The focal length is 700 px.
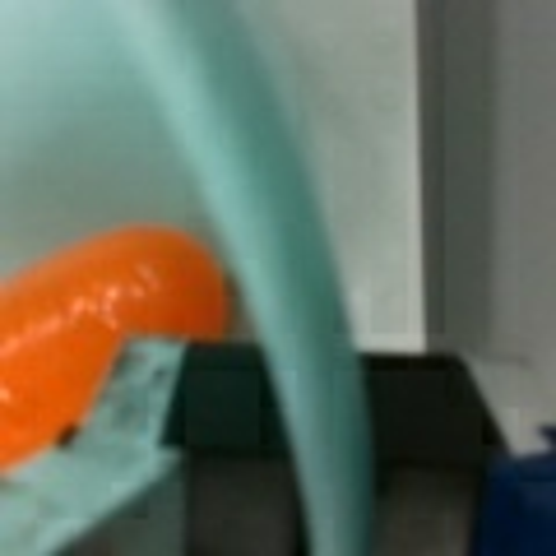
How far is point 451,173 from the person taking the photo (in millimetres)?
113

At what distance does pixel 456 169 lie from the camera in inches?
4.45

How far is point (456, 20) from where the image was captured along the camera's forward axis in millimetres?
110

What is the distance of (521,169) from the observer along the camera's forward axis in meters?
0.111

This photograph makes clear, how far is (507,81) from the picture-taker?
11.0 cm
